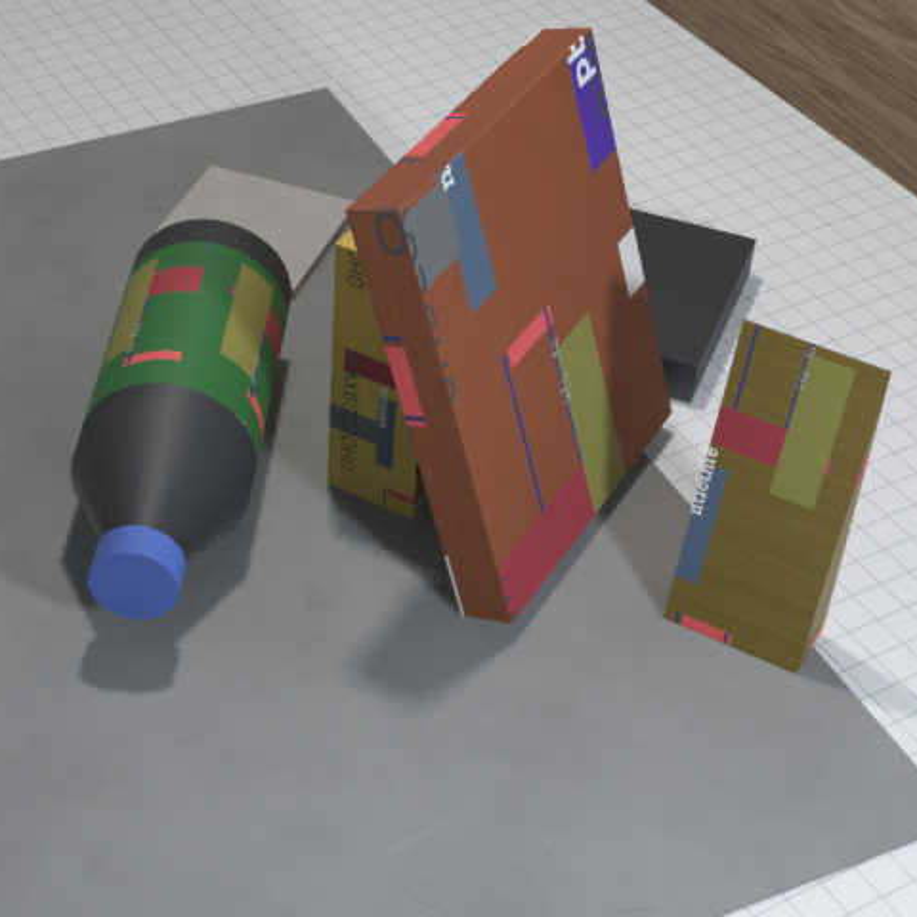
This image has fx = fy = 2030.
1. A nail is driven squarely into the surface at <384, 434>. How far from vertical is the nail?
90°.
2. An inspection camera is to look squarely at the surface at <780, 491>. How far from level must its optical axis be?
12°.
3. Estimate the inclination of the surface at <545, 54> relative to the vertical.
71°.
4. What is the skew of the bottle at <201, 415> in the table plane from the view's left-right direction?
86°.
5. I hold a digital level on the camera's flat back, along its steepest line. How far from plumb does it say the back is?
41°.
